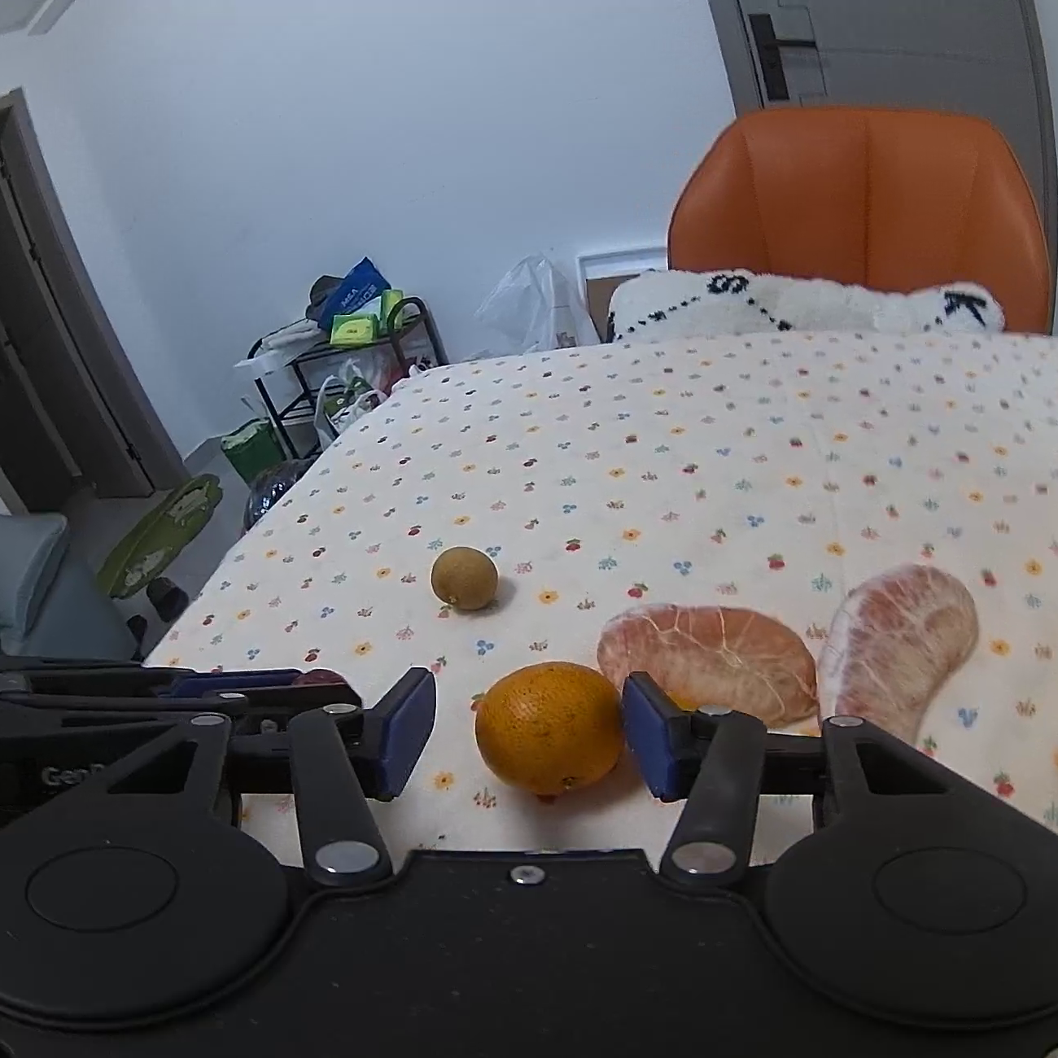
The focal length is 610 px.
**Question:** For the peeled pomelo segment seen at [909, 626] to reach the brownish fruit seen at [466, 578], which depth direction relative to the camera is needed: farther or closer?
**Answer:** farther

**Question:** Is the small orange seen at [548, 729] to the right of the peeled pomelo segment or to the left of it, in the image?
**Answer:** left

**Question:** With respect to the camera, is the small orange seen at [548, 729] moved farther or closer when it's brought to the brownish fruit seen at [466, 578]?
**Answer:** farther

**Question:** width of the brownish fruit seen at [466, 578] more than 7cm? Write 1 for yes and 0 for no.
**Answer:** 0

